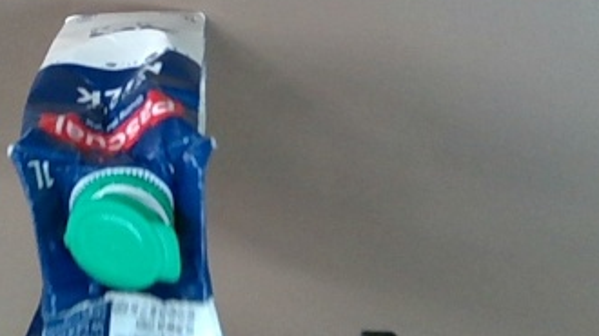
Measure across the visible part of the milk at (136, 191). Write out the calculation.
Actual span ≈ 5.3 cm
Opposite edges: (26, 197), (204, 188)
Apparent span = √((204 - 26)² + (197 - 188)²) = 178 px
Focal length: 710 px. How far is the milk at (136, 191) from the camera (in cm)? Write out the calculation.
Depth = focal length × actual span / apparent span = 710 × 5.3 / 178 = 21.1 cm
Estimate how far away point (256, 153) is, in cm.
39.8
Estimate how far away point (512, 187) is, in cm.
40.6
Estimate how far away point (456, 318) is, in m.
0.432
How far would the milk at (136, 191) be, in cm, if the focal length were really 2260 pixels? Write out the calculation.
Depth = focal length × actual span / apparent span = 2260 × 5.3 / 178 = 67.3 cm
